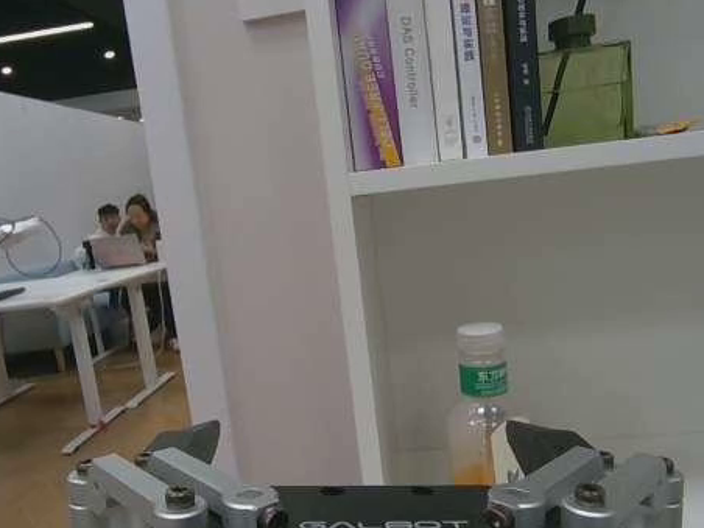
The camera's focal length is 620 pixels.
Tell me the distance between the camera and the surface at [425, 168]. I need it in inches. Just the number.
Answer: 18.9
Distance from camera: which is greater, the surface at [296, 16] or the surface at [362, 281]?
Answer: surface at [296, 16]
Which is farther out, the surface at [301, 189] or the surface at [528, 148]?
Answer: surface at [301, 189]
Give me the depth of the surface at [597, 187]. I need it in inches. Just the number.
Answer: 27.7
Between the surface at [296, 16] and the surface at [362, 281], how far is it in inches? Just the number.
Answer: 14.5
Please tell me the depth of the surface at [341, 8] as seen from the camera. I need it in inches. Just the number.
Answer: 20.7
